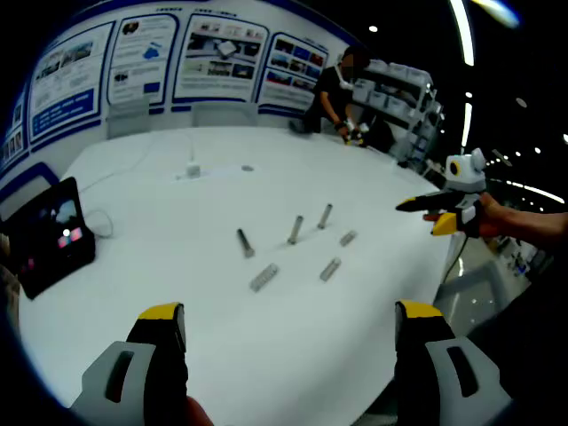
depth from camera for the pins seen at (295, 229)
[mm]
324 millimetres.

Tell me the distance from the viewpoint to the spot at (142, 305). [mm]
174 millimetres.

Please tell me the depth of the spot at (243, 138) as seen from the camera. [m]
0.804 metres.

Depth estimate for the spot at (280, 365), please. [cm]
17.1 centimetres.

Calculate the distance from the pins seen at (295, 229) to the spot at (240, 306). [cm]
15.9 centimetres.

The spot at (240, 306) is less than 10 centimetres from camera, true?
Nope.

